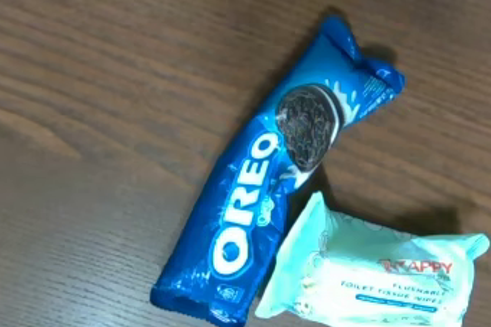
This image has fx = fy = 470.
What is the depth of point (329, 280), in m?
0.263
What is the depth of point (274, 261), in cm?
29.0
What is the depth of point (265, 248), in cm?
27.1
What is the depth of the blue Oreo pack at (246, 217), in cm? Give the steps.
Physical span ≈ 18.8 cm
Opposite edges: (183, 313), (359, 50)
Span in pixels = √((359 − 183)² + (313 − 50)²) = 316 px
Distance = focal length × physical span / span in pixels = 470 × 18.8 / 316 = 28.0 cm
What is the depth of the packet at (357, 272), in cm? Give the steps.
Physical span ≈ 11.2 cm
Opposite edges: (277, 252), (469, 300)
Span in pixels = √((469 − 277)² + (300 − 252)²) = 198 px
Distance = focal length × physical span / span in pixels = 470 × 11.2 / 198 = 26.6 cm
